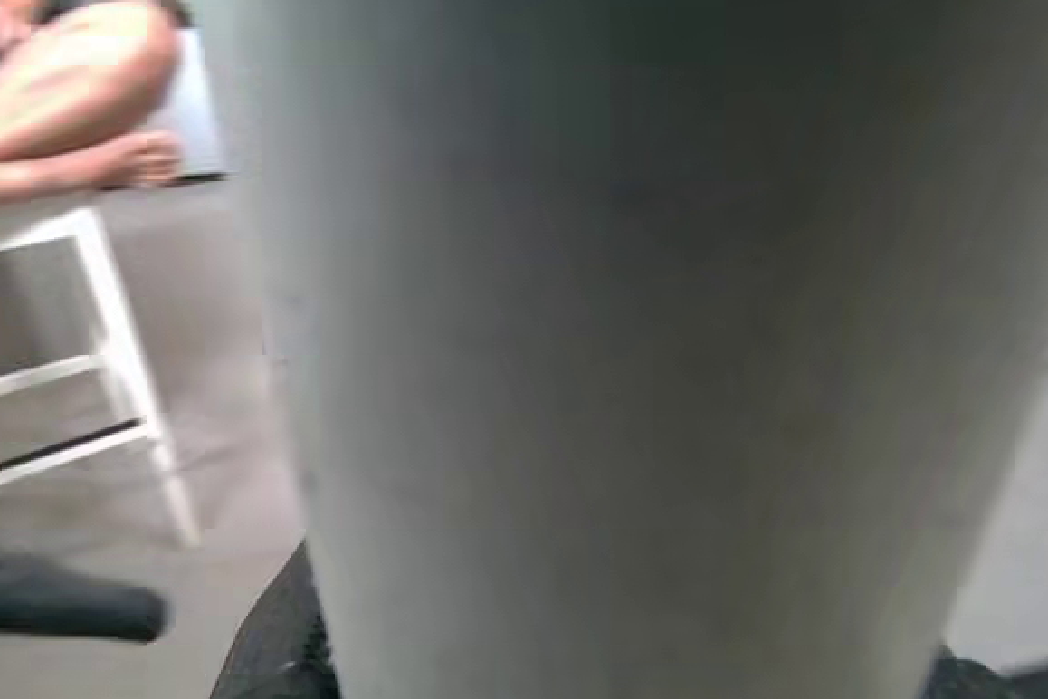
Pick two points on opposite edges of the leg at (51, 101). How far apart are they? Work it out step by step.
Real span ~ 14.2 cm
Edges: (22, 47), (77, 147)
Span in pixels = sqrt((77 - 22)**2 + (147 - 47)**2) = 114 px
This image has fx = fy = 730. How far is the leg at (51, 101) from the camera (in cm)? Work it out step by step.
Depth = focal length * real span / span in pixels = 730 * 14.2 / 114 = 90.9 cm
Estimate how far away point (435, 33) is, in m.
0.039
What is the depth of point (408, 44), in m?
0.040
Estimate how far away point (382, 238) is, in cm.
4.4
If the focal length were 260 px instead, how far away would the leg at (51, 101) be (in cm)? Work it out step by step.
Depth = focal length * real span / span in pixels = 260 * 14.2 / 114 = 32.4 cm
